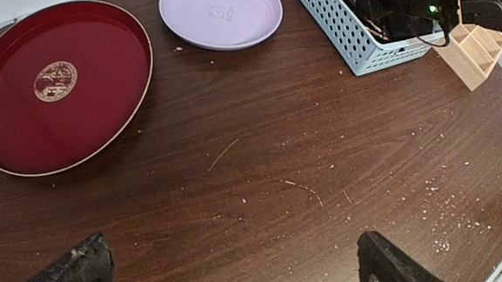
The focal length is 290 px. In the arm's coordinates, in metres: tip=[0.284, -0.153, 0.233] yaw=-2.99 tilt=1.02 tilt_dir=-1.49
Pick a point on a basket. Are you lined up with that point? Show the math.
Basket: at (337, 24)
Where the gripper would land if lowered straight down: (214, 266)
Error right in the picture ≈ 0.180 m
Error up in the picture ≈ 0.335 m
Picture right, in the arm's axes = (cos(yaw), sin(yaw)) = (cos(-2.99), sin(-2.99)) = (-0.989, -0.151)
Picture up, in the arm's axes = (-sin(yaw), cos(yaw)) = (0.151, -0.989)
Move = error right × picture right + error up × picture up = 0.180 × (-0.989, -0.151) + 0.335 × (0.151, -0.989) = (-0.127, -0.358) m
Goal = tip + move = (0.284, -0.153) + (-0.127, -0.358) = (0.157, -0.511) m
Distance to move = √((-0.127)² + (-0.358)²) = 0.380 m
Lined up (within 0.02 m)? 0.380 ≥ 0.02, so no
